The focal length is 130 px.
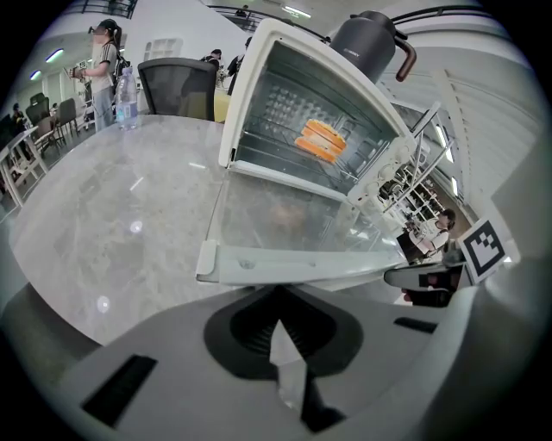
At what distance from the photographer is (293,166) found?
0.316 m

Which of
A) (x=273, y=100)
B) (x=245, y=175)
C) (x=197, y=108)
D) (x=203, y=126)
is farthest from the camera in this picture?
(x=197, y=108)

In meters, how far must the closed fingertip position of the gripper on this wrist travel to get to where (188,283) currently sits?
0.101

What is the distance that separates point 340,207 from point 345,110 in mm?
317

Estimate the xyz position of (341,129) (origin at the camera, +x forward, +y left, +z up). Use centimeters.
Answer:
(37.2, -22.8, 31.3)

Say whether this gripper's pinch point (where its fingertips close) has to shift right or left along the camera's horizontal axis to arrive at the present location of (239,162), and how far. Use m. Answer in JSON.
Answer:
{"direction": "left", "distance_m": 0.080}

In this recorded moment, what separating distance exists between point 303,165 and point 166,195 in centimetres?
30.1

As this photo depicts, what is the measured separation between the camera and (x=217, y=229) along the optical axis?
168 mm

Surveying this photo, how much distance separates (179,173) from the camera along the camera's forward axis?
19.9 centimetres

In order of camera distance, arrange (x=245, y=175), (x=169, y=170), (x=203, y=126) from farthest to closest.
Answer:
(x=203, y=126)
(x=245, y=175)
(x=169, y=170)

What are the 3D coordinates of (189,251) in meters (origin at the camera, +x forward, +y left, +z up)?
(0.133, 0.102, -0.038)

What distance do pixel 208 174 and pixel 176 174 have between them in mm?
60

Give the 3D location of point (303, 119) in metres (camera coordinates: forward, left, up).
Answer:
(0.369, -0.090, 0.336)

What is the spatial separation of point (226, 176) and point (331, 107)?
412 millimetres

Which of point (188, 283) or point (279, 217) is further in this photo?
point (279, 217)

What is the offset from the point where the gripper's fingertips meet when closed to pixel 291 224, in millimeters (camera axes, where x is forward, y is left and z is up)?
(122, -20, 44)

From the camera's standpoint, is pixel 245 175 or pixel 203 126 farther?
pixel 203 126

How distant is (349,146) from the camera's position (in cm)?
34.4

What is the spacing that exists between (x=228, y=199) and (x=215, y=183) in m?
0.047

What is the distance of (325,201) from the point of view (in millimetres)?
337

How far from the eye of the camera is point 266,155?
0.289 m

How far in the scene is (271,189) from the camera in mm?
274

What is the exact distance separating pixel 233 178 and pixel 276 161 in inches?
4.62

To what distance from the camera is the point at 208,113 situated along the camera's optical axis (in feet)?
1.762

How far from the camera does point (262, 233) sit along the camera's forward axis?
0.194m

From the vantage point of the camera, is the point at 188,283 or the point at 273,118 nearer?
the point at 188,283

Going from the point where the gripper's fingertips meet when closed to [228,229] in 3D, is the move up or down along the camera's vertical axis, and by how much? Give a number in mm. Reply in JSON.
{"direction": "up", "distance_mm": 39}
